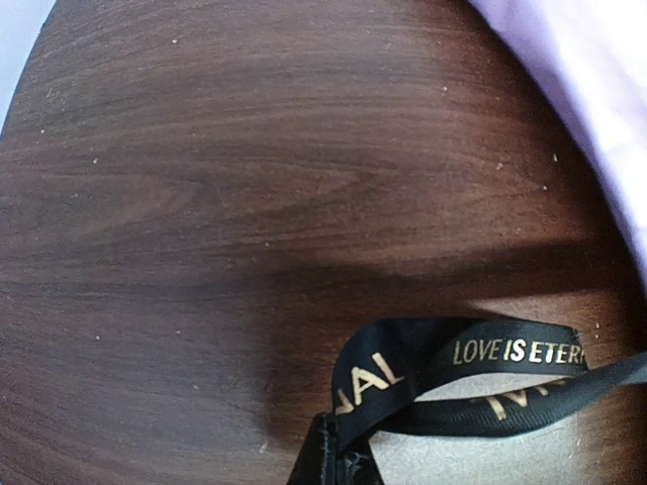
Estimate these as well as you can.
please estimate depth for the spot at pixel (622, 288) 0.145 meters from the camera.
Between the spot at pixel (533, 129) and the spot at pixel (184, 98), what's the distance? It comes to 0.191 meters.
Depth to the spot at pixel (184, 98), please. Roughly 0.158 meters.
Estimate the distance between the camera and the spot at pixel (239, 181). About 0.151 meters from the camera.
